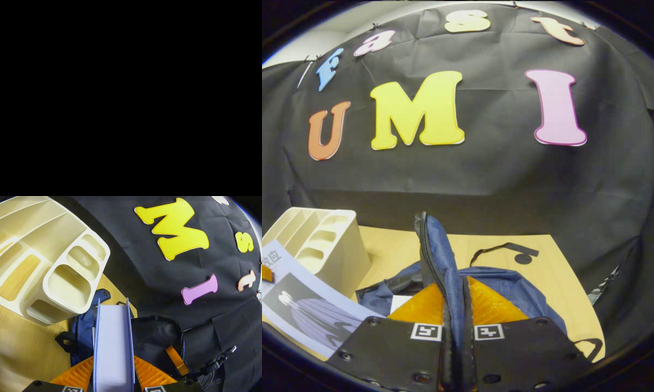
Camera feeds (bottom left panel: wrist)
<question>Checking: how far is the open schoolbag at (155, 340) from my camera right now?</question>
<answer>0.296 metres.</answer>
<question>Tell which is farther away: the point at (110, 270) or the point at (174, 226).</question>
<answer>The point at (110, 270).</answer>
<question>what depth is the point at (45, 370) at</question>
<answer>0.168 metres.</answer>
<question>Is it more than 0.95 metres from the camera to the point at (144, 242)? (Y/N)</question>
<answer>N.</answer>
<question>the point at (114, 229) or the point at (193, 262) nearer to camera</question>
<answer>The point at (114, 229).</answer>
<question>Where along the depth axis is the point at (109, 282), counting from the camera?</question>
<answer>0.627 metres.</answer>
